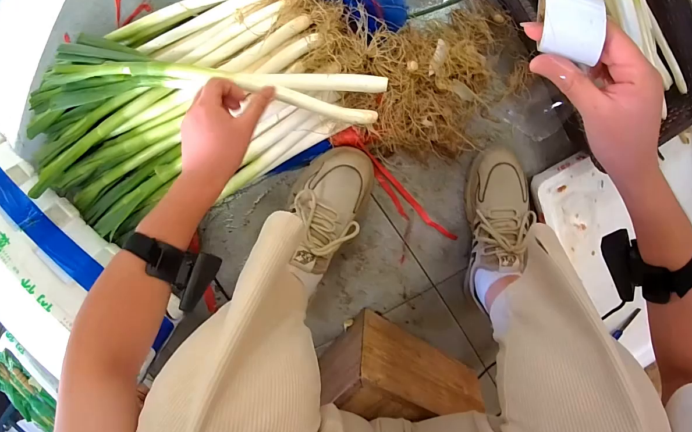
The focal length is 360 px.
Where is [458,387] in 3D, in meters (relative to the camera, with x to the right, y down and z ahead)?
(0.216, 0.314, 0.590)

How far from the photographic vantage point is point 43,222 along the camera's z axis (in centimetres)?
45.3

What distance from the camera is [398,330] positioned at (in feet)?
2.123

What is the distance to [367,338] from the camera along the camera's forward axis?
57.0 cm

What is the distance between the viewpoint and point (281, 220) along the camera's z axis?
369 millimetres

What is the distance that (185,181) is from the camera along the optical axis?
35.4 centimetres

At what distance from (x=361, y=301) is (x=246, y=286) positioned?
0.380m

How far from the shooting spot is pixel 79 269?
0.463 metres

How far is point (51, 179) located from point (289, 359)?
1.641 ft

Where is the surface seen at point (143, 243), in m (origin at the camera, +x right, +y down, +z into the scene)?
(-0.200, 0.024, 0.315)

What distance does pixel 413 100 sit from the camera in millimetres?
479

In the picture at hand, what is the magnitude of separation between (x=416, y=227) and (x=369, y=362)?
0.762ft

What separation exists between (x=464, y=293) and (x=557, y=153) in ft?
0.995

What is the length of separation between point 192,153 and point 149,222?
0.086m

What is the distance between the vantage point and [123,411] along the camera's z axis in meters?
0.211

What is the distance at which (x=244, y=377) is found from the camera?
236 millimetres

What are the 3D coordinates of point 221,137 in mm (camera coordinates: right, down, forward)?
(-129, -85, 355)
